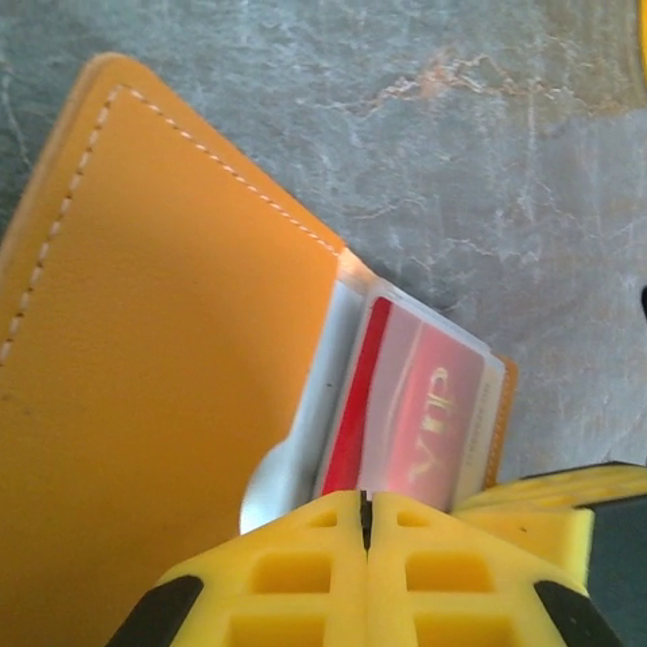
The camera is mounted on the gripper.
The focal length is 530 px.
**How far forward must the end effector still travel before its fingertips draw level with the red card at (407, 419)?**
34 millimetres

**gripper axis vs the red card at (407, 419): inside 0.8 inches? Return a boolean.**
true

